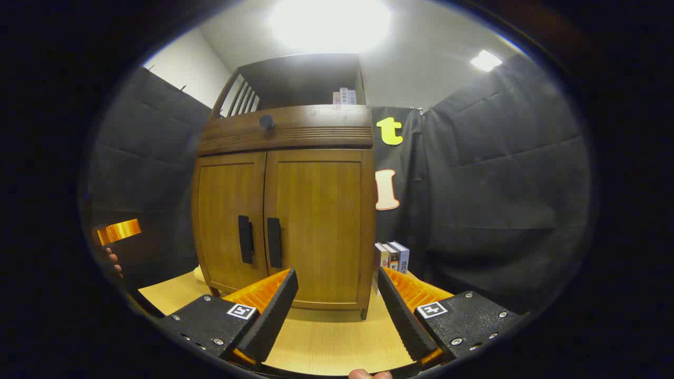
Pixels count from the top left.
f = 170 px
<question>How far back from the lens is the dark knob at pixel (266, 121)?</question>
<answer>approximately 38.5cm</answer>
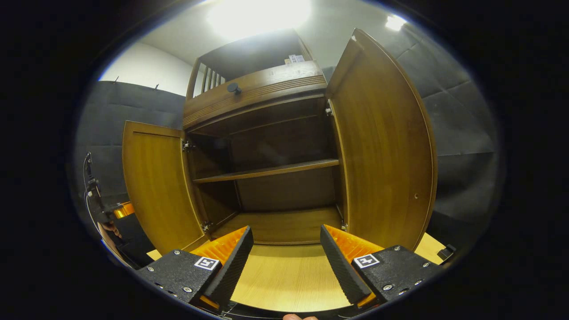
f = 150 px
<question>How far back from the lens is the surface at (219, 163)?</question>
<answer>approximately 71.2cm</answer>
